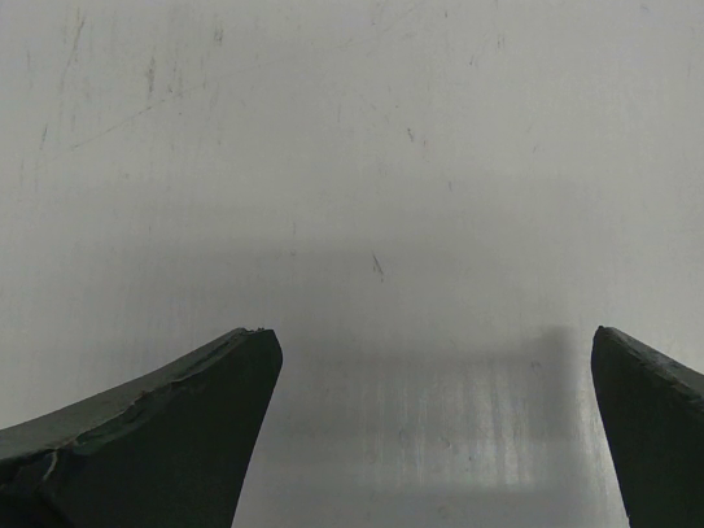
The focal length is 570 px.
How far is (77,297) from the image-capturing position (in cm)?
17.8

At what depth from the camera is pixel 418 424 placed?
0.158 metres

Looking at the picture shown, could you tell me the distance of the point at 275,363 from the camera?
6.23 inches

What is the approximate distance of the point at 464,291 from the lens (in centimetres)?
16.8

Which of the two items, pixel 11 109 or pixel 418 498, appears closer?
pixel 418 498

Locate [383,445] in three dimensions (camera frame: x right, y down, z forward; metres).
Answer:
(0.009, 0.051, 0.157)

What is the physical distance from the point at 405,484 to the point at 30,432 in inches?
3.86

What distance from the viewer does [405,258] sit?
0.566 feet

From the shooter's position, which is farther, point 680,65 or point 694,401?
point 680,65

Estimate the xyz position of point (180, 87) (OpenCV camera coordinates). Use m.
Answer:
(-0.056, -0.058, 0.196)

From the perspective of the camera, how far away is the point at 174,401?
10.1 centimetres

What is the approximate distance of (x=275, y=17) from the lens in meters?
0.202

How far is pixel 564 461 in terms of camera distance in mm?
151

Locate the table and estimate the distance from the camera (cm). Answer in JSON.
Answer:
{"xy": [420, 110], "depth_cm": 18.7}

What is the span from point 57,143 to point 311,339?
105 mm

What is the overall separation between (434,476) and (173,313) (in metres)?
0.089

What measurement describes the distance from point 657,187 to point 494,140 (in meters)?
0.056

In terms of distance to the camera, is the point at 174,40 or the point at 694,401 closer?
the point at 694,401
